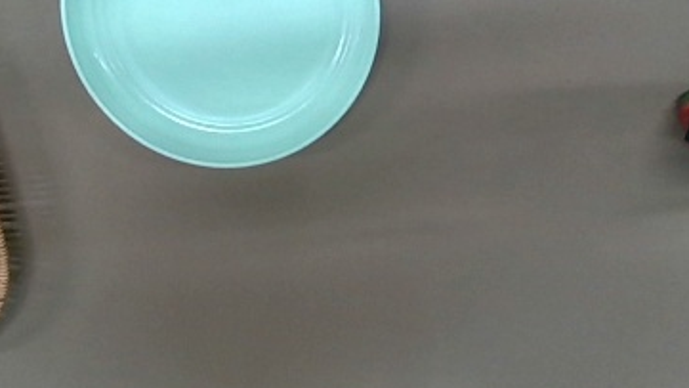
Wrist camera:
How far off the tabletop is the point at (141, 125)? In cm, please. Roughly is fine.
2 centimeters.
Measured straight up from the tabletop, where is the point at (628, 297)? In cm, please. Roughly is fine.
0 centimeters.
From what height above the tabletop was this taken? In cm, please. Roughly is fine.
48 centimeters.
